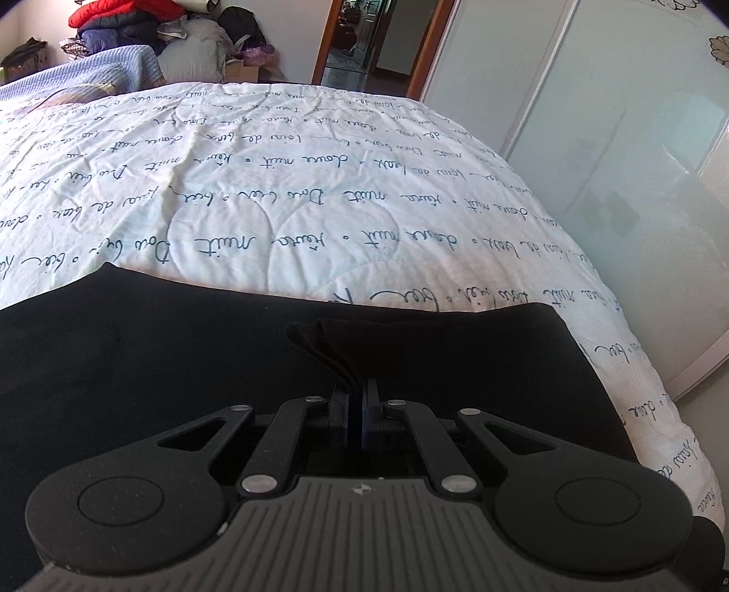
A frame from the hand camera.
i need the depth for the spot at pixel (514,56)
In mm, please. 748 mm
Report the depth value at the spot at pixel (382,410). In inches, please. 4.3 in
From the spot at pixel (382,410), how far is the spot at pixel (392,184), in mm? 288 mm
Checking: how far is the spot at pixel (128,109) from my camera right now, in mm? 371 mm
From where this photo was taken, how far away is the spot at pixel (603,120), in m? 0.512 m
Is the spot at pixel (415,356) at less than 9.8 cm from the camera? no
